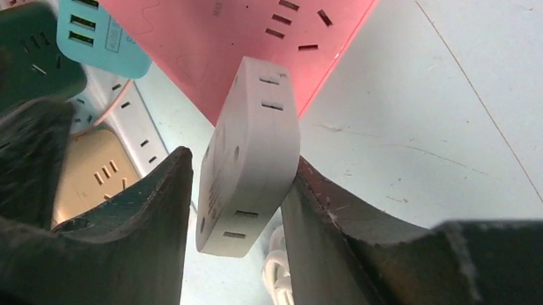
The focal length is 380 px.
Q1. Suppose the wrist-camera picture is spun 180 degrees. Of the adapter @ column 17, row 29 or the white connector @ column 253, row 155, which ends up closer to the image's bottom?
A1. the adapter

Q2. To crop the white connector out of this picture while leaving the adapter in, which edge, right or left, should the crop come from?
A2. right

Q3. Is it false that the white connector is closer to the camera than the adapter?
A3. no

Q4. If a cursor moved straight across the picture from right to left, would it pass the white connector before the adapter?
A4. yes

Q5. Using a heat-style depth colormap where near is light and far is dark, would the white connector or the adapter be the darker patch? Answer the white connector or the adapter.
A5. the adapter

